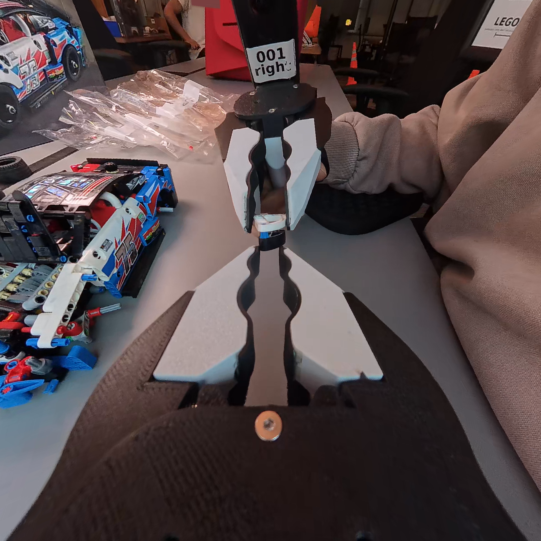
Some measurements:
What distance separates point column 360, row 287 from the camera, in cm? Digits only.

23.0

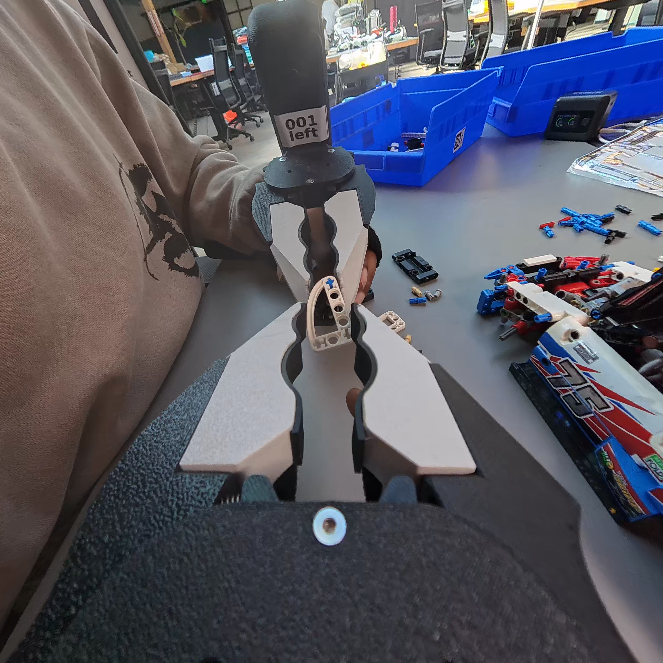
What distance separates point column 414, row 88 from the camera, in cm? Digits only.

59.1

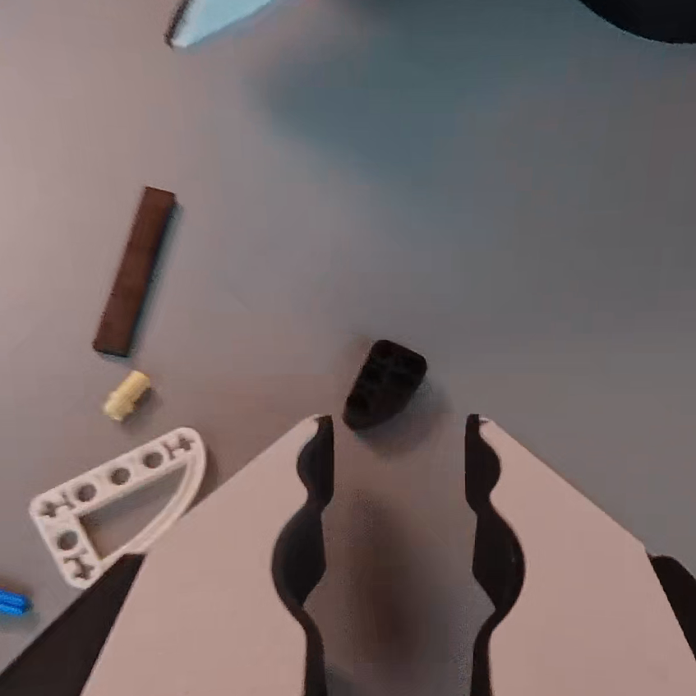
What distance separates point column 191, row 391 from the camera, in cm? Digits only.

16.9

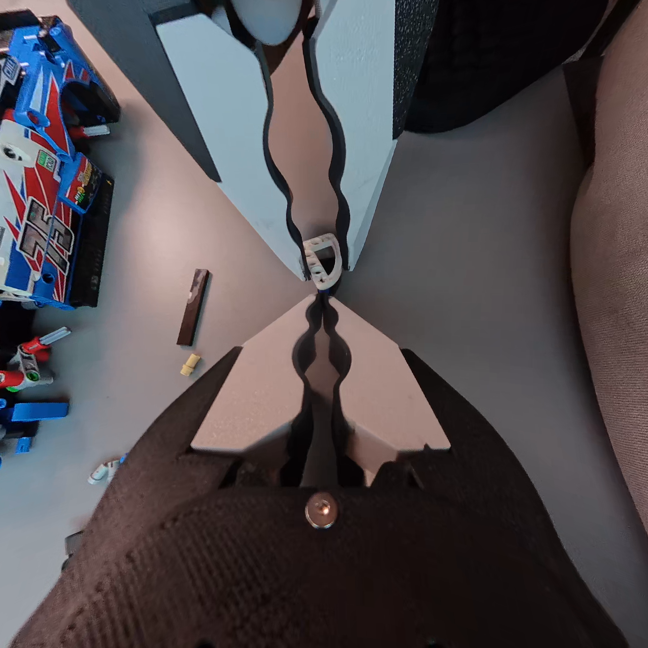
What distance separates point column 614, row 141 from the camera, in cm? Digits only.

12.2

